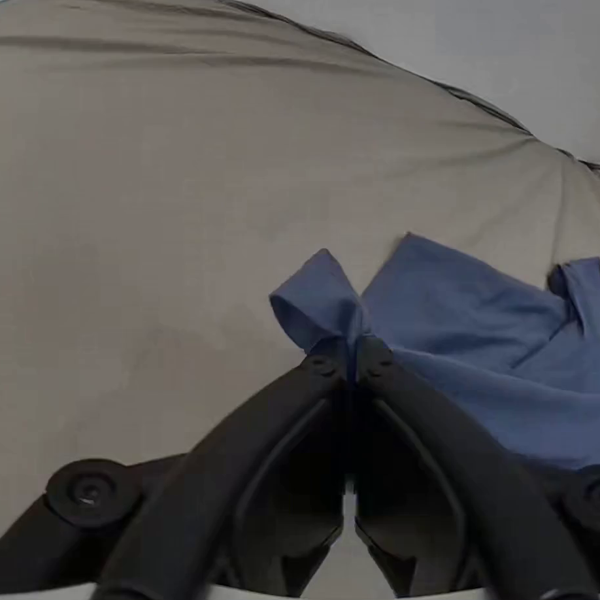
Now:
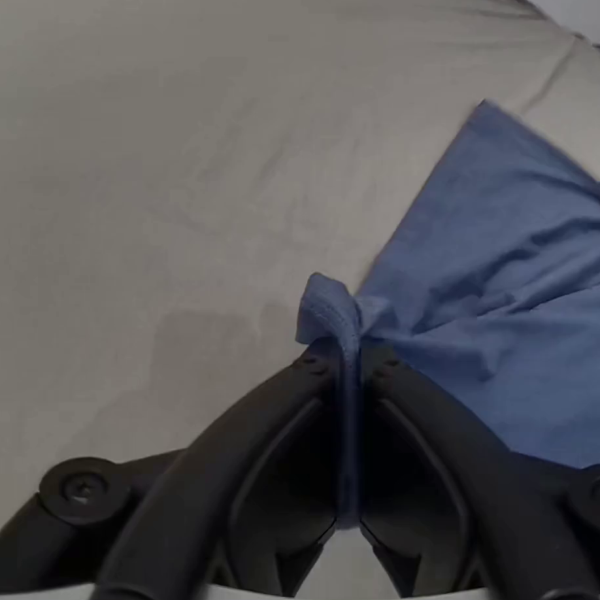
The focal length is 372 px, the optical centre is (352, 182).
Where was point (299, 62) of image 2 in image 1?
[178, 376]
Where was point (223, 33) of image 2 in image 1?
[68, 302]
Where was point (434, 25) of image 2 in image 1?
[401, 214]
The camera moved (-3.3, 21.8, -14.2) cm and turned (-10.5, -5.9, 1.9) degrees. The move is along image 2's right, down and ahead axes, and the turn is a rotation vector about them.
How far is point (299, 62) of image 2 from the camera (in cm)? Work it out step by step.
Match in image 1: (178, 376)
Lens distortion: too large to triangulate
Depth by eye ~ 38.0 cm
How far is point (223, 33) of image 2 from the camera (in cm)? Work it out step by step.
Match in image 1: (68, 302)
Lens distortion: too large to triangulate
Depth by eye ~ 38.1 cm
